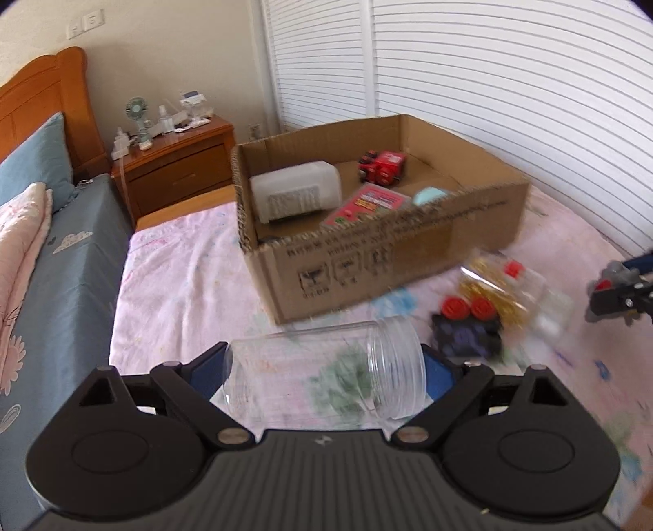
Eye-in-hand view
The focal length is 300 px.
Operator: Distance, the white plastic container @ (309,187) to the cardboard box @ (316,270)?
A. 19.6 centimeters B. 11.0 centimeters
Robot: B.
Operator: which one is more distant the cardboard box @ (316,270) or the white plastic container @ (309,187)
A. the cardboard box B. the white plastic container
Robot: B.
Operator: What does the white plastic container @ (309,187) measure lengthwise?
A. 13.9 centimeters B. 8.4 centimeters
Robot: B.
